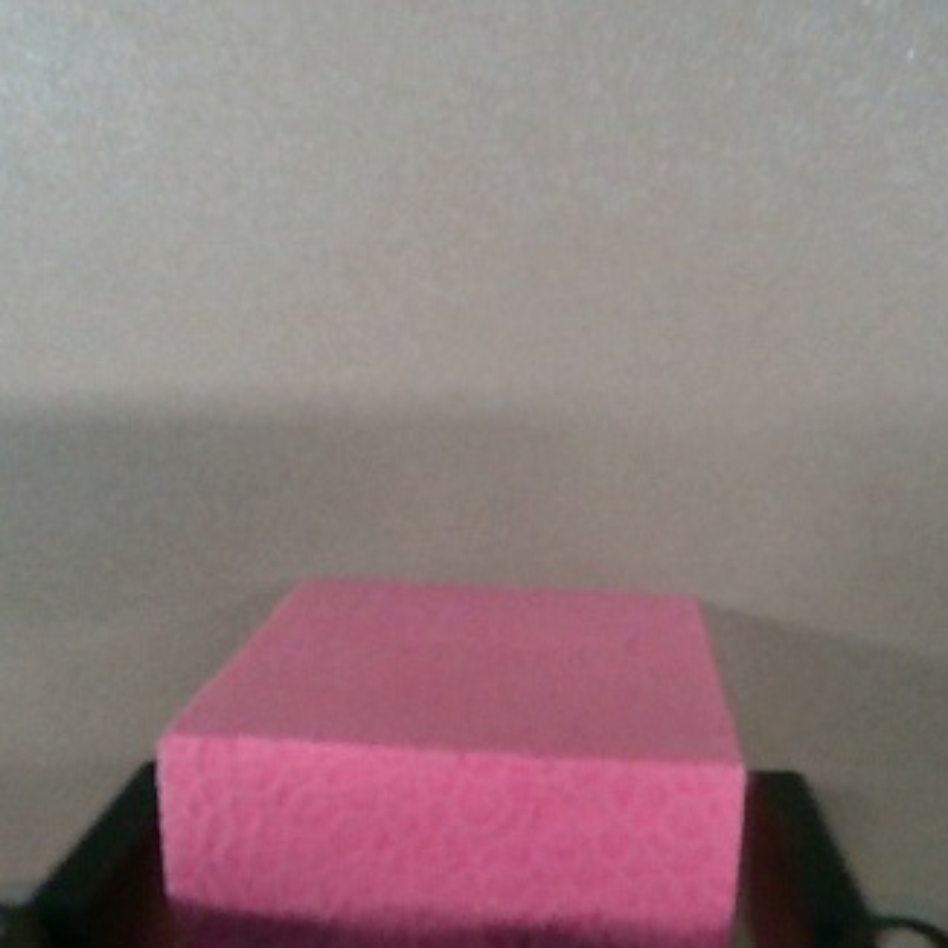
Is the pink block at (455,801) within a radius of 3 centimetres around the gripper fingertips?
no

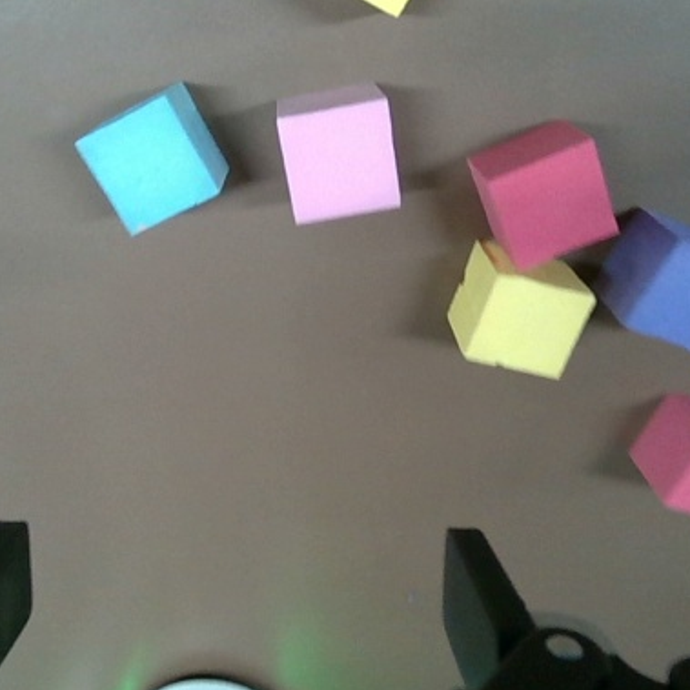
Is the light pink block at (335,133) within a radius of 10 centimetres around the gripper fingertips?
no

